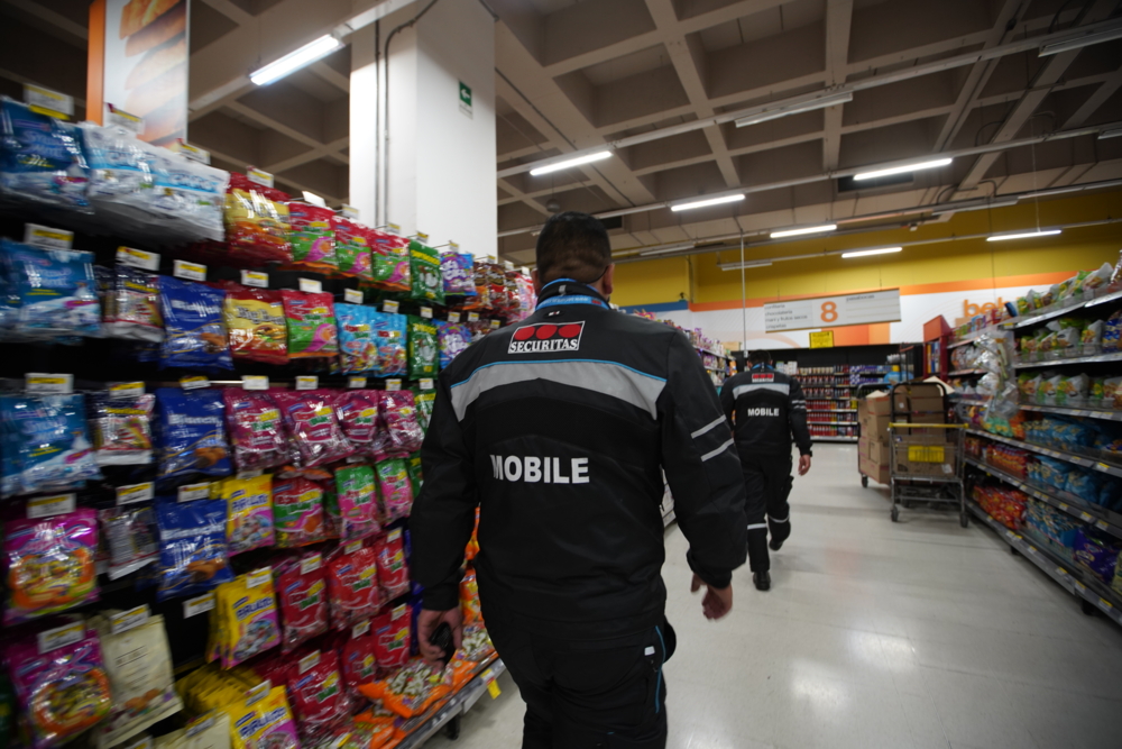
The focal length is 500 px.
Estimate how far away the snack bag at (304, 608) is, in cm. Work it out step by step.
Endpoints: (291, 554), (301, 643)
Actual size ≈ 28.5 cm
Apparent size = sqrt((301 - 291)^2 + (643 - 554)^2) = 90 px
Distance from the camera = focal length * actual size / apparent size = 500 * 28.5 / 90 = 158.3 cm
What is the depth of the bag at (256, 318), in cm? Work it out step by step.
Endpoints: (256, 288), (256, 361)
Actual size ≈ 21.8 cm
Apparent size = 361 - 288 = 73 px
Distance from the camera = focal length * actual size / apparent size = 500 * 21.8 / 73 = 149.3 cm
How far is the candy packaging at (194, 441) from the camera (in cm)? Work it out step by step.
Endpoints: (172, 387), (172, 484)
Actual size ≈ 25.4 cm
Apparent size = 484 - 387 = 97 px
Distance from the camera = focal length * actual size / apparent size = 500 * 25.4 / 97 = 130.9 cm
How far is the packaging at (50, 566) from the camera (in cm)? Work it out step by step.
Endpoints: (95, 510), (6, 624)
Actual size ≈ 30.9 cm
Apparent size = sqrt((95 - 6)^2 + (624 - 510)^2) = 145 px
Distance from the camera = focal length * actual size / apparent size = 500 * 30.9 / 145 = 106.6 cm
